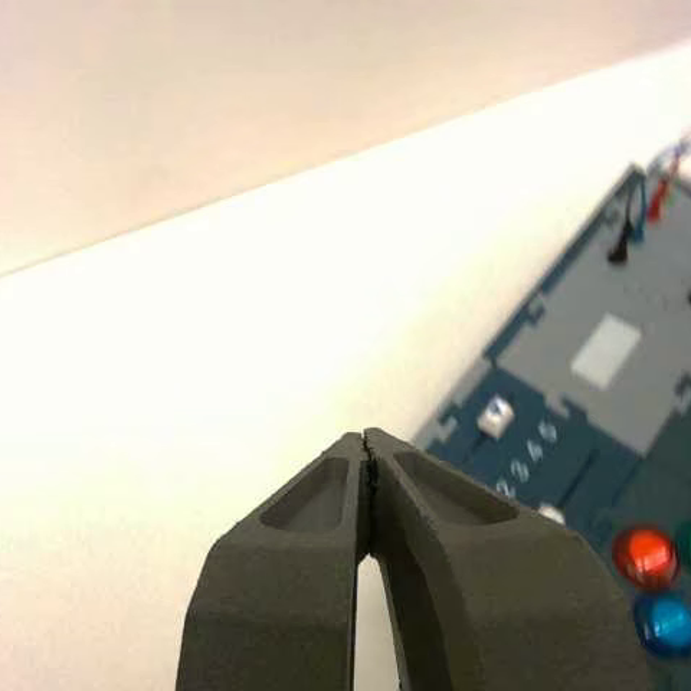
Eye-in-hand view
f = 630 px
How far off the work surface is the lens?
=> 0.44 metres
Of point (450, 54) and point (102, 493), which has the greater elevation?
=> Point (450, 54)
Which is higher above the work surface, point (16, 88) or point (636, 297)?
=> Point (16, 88)
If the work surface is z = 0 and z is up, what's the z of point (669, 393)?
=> 0.08 metres
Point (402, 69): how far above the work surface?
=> 0.07 metres
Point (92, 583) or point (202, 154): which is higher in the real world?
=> Point (202, 154)
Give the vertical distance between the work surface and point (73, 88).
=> 0.15 metres
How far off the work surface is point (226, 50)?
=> 0.14 metres
